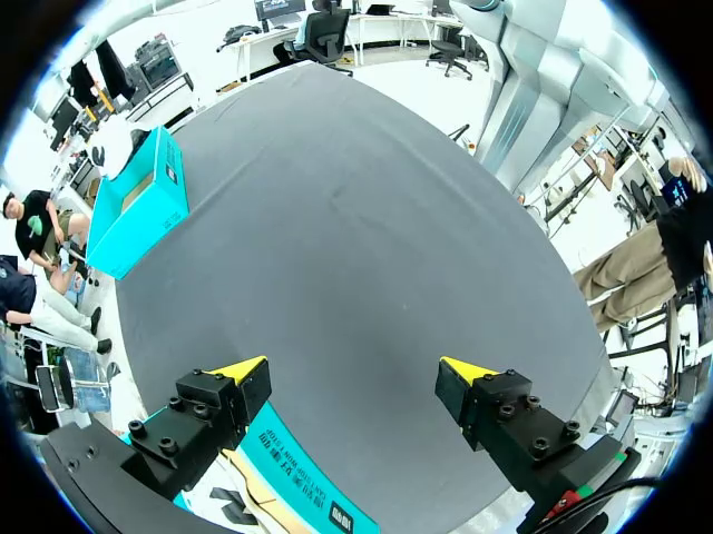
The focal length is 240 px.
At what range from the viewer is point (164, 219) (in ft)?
1.300

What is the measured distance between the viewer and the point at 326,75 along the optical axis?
0.661 m

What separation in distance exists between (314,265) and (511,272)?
372mm

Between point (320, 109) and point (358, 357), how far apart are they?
65.3cm

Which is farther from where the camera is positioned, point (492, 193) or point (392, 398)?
point (492, 193)

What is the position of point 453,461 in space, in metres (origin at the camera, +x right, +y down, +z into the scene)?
(0.167, 0.318, 0.274)

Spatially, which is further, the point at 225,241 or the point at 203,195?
the point at 203,195

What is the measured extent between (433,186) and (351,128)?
10.48 inches

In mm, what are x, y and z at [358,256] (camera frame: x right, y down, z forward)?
(6, -28, 400)

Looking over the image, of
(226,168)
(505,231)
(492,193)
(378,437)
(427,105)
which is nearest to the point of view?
(378,437)

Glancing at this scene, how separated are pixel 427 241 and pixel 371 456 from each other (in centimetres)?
38.0

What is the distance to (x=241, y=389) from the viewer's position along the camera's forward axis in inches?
3.00

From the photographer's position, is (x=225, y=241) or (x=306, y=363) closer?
(x=306, y=363)

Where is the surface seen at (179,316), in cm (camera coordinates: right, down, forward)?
(-34.8, 8.7, 36.8)

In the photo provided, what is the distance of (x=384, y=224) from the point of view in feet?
1.379

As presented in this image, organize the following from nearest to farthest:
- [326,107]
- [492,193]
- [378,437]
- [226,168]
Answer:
[378,437]
[492,193]
[226,168]
[326,107]

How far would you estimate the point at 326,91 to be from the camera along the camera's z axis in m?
0.604

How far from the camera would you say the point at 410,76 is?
79.13 inches

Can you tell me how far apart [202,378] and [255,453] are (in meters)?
0.220

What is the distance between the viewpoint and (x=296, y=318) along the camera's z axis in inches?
14.43

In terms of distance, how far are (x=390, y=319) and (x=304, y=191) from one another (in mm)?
300

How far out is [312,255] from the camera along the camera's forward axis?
403mm

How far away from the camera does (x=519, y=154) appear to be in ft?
1.912
